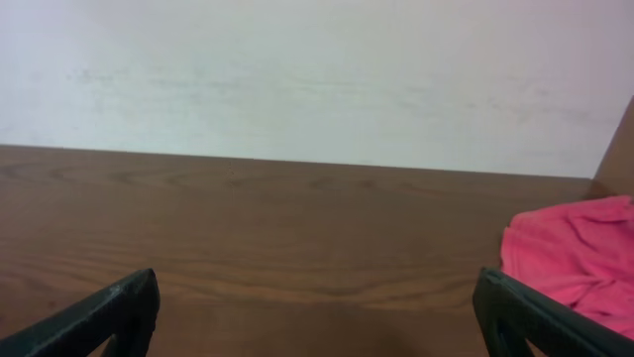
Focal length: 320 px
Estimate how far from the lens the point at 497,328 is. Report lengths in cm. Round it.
8 cm
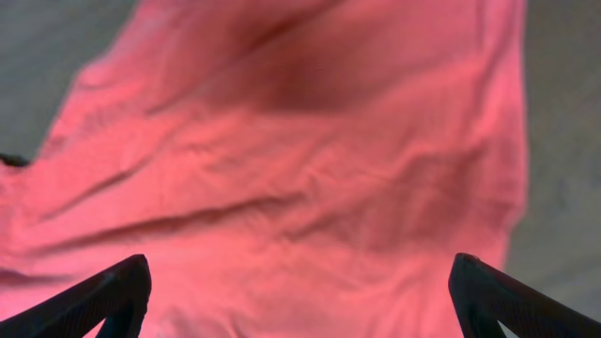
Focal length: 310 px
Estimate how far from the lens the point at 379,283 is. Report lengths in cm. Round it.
26 cm
